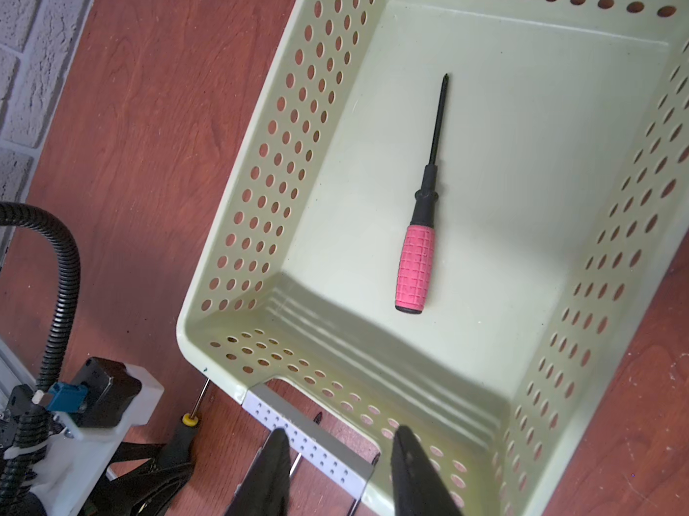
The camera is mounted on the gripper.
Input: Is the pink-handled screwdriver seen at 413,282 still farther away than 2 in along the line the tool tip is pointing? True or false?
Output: true
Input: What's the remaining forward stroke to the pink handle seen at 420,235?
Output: approximately 148 mm
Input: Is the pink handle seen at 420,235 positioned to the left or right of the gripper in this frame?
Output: right
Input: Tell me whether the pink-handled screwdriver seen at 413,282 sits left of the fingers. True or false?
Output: false
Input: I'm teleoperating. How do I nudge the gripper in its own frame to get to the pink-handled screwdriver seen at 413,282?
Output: right: 43 mm, down: 24 mm, forward: 134 mm
